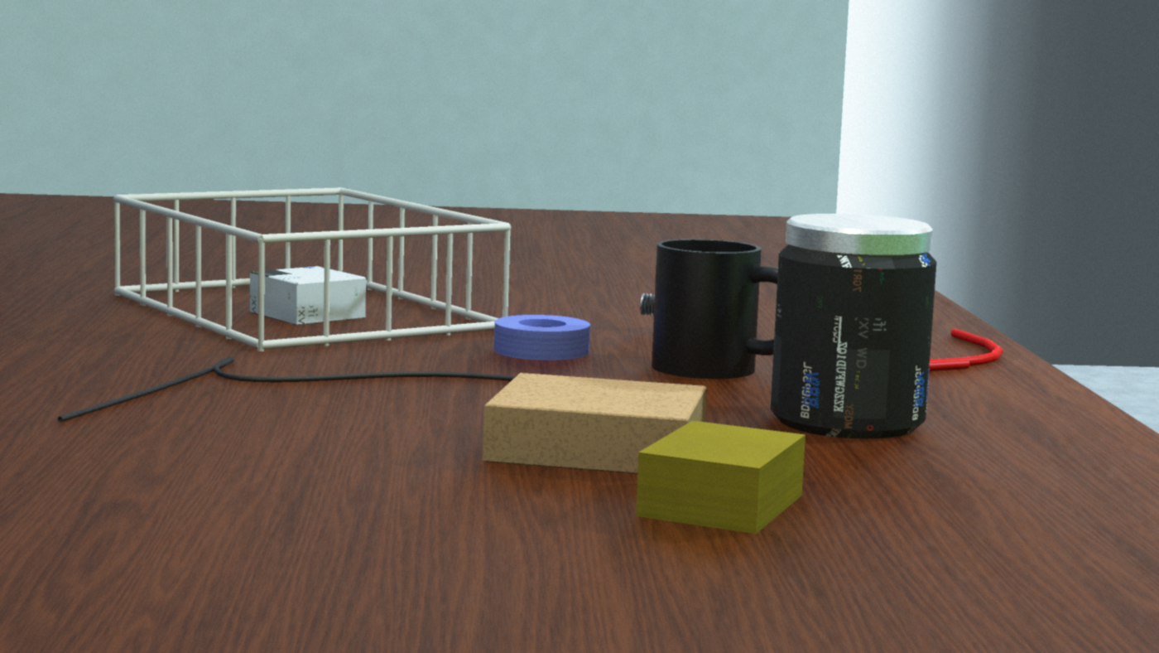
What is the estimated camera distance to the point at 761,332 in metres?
1.335

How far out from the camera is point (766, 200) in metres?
6.294

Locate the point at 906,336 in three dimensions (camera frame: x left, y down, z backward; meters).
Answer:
(-0.178, 0.006, -1.004)

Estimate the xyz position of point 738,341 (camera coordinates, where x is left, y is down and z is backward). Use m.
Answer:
(-0.100, 0.010, -1.164)

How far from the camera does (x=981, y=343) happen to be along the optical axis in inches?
51.49

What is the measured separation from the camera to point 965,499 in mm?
894

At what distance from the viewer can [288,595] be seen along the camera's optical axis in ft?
2.347

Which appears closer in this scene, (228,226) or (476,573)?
(476,573)

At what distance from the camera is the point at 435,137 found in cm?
520.2

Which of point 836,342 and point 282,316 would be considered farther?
point 282,316

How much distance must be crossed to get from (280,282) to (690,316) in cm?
32.0

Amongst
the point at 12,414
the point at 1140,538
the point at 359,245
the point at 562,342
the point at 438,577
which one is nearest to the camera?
the point at 438,577

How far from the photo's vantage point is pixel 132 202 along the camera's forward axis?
1353 millimetres

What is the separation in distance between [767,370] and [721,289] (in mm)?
74

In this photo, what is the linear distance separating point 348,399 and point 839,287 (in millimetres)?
290

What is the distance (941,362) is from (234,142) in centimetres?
372.1

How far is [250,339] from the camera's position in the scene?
1.207m
